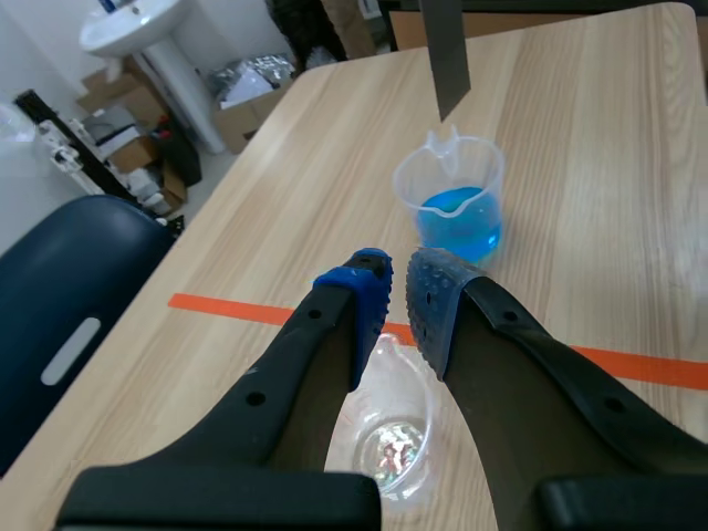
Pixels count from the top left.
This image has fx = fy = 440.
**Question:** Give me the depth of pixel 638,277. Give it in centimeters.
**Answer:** 34 cm

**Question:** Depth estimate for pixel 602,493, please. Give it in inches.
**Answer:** 2 in

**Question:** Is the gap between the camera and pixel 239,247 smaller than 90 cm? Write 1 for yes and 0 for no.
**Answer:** 1

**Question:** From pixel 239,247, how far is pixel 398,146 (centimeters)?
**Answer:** 24 cm

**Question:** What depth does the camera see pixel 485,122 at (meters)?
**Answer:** 0.54 m

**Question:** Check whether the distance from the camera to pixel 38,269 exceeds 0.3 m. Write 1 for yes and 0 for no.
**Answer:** 1

